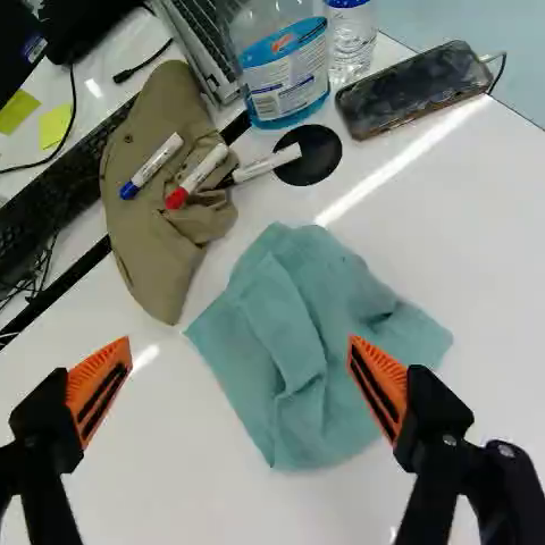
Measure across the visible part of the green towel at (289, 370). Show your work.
Physical size ≈ 21.6 cm
Edges: (244, 426), (371, 272)
Size in pixels = √((371 - 244)² + (426 - 272)²) = 200 px
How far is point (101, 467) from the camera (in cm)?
35.2
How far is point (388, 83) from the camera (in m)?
0.330
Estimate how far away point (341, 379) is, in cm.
26.3
